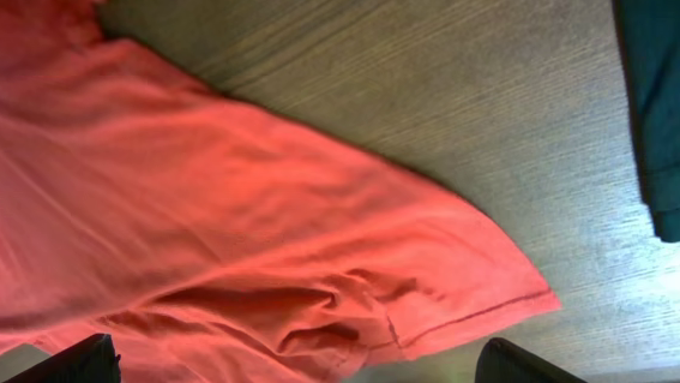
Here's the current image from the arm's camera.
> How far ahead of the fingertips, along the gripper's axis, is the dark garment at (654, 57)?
around 0.147 meters
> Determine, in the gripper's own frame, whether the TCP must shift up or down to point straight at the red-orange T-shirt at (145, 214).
down
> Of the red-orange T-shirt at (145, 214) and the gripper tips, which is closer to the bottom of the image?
the gripper tips
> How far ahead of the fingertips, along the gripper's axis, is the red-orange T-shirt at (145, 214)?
around 0.249 meters
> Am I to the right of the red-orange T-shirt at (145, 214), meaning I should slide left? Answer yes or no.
yes
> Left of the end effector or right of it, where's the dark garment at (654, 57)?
right
